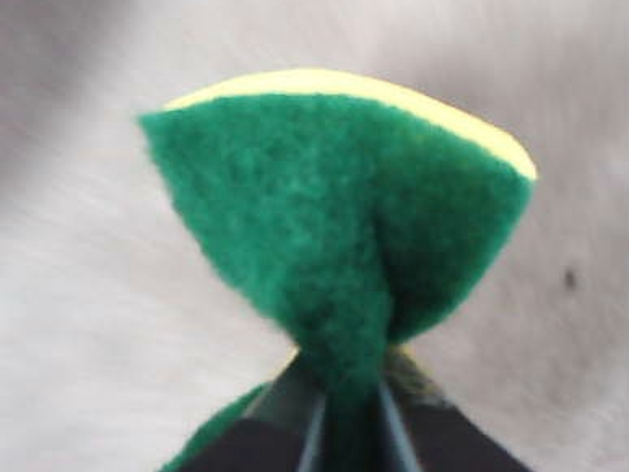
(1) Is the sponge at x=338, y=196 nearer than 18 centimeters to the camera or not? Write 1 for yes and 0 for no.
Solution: 1
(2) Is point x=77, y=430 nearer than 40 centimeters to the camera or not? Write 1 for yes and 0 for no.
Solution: 1
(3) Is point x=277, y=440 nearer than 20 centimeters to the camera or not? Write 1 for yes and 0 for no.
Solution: 1
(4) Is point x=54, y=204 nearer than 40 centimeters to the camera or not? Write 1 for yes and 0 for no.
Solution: 1
